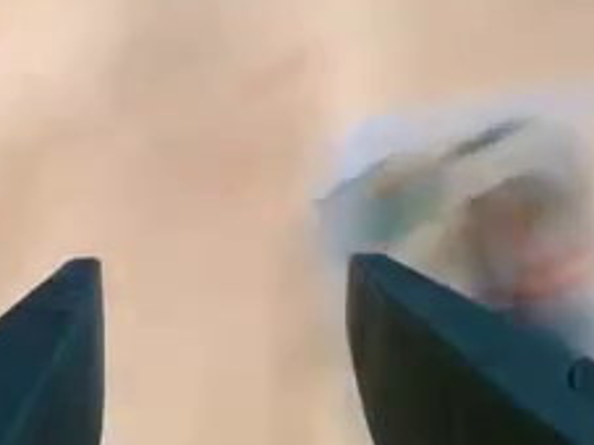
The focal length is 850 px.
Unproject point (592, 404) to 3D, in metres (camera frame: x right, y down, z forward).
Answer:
(0.022, 0.014, 0.073)

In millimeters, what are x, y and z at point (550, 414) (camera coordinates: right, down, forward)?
(19, 14, 71)

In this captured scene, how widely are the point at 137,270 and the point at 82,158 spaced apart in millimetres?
73

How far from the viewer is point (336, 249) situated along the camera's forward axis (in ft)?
1.610

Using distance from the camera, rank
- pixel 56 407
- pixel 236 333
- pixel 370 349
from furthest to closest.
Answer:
pixel 236 333
pixel 370 349
pixel 56 407

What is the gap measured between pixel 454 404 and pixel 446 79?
19.13 inches

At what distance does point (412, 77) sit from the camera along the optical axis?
0.545 metres

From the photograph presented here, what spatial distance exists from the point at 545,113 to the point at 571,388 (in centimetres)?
50.6

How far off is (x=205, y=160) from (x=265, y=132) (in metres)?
0.042

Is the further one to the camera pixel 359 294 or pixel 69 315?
pixel 359 294

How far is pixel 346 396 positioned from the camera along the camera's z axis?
46.4 centimetres

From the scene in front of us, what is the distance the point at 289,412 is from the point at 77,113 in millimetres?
203

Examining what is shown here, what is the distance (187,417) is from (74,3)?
0.845ft

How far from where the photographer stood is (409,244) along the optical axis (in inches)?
19.63

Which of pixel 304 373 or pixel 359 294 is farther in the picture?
pixel 304 373

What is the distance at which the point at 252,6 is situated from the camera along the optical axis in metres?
0.538

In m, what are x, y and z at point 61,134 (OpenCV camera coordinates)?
(-0.136, -0.050, 0.474)

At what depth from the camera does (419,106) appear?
21.22 inches

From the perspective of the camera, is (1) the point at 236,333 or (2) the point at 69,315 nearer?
(2) the point at 69,315

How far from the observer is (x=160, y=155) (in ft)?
1.592

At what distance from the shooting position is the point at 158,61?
0.506m

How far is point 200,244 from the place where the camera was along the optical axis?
0.472 m

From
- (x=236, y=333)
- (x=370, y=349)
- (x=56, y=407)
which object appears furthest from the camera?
(x=236, y=333)
